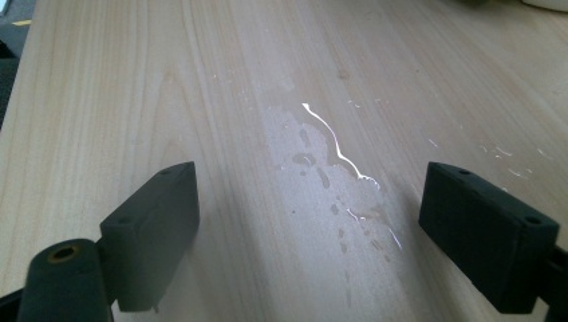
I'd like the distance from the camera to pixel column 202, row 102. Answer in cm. The depth is 12.9 cm.
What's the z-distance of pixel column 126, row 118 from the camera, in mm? Roughly 126 mm from the viewpoint.
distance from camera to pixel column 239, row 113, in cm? Somewhere near 12.6 cm.
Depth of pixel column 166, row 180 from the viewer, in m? Somewhere near 0.074 m.
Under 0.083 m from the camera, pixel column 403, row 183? no
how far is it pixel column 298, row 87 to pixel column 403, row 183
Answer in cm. Straight line: 6.2 cm.
